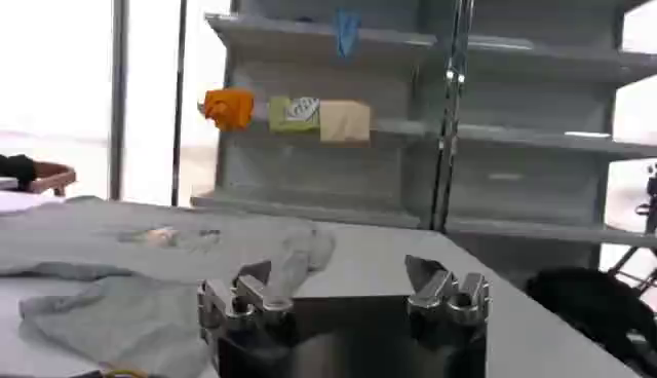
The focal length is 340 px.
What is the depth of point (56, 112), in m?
1.933
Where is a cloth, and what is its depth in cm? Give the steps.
Position in the image: (345, 116)
Opposite edges: (320, 121), (370, 121)
Apparent size = 370 - 320 = 50 px
True size ≈ 18.6 cm
Distance from the camera = focal length * true size / apparent size = 340 * 18.6 / 50 = 126.5 cm
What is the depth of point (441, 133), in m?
1.200
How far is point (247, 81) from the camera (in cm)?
165.5
